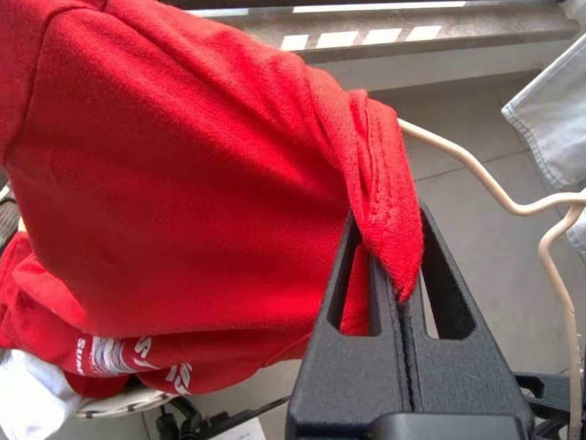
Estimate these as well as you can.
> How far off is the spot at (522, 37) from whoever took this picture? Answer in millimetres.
1091 millimetres from the camera.
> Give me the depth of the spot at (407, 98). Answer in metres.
The camera is 1.227 metres from the spot at (407, 98).
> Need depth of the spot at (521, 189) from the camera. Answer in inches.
It's roughly 49.3 inches from the lens.
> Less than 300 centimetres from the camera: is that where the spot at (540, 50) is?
yes
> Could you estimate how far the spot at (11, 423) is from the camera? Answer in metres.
Around 0.501 metres.
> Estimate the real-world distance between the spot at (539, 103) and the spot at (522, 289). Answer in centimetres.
That's roughly 59.4 centimetres.
